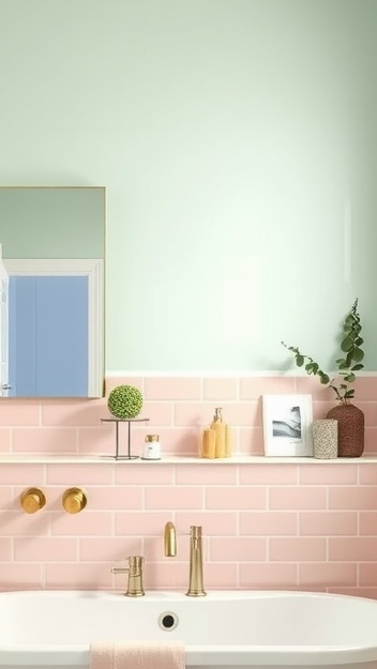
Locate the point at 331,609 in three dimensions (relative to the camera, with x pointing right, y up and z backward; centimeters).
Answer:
(46, -89, -314)

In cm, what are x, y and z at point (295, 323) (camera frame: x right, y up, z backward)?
(37, 4, -345)

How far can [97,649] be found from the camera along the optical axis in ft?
8.04

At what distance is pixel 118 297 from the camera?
11.3 feet

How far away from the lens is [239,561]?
3296 millimetres

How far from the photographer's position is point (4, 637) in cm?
312

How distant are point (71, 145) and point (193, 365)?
0.87 metres

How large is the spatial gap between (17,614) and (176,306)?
117 cm

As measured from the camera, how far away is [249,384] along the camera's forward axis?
341cm

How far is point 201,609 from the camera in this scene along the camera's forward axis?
3174mm

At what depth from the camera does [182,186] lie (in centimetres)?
346

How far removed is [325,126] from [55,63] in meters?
0.96

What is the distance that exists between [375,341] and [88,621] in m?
1.37

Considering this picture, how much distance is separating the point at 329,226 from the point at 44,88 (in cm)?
110

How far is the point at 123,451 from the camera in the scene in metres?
3.38

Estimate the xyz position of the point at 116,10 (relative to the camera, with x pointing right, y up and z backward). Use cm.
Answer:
(-25, 112, -349)

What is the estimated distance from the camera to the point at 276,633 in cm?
318

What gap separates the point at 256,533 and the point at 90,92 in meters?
1.62
